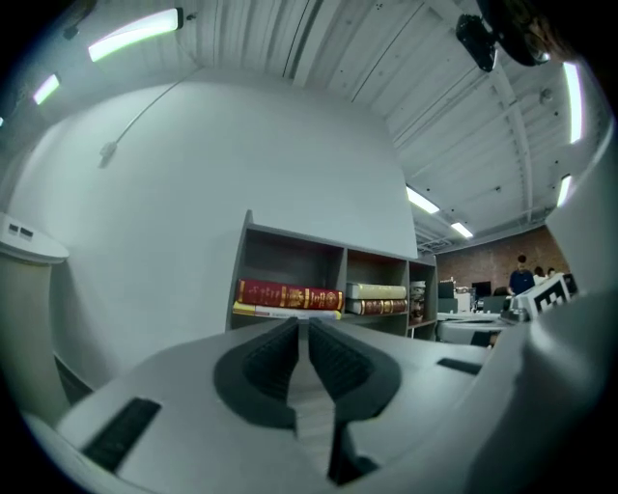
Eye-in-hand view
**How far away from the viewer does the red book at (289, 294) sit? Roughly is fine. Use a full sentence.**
From where the picture was taken, the red book at (289, 294) is about 328 millimetres away.

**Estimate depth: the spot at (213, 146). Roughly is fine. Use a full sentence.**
From where the picture was taken, the spot at (213, 146) is about 529 millimetres away.

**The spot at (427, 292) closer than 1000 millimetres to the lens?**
Yes

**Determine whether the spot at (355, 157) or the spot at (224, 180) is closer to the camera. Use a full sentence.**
Between the spot at (355, 157) and the spot at (224, 180), the one more in the foreground is the spot at (224, 180).

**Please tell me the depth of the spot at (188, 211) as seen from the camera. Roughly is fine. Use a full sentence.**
Relative to the camera, the spot at (188, 211) sits at a depth of 448 millimetres.

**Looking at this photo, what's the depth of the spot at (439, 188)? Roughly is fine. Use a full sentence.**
The spot at (439, 188) has a depth from the camera of 2038 millimetres.

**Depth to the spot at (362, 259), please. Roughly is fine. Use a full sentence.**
The spot at (362, 259) lies at roughly 570 millimetres from the camera.

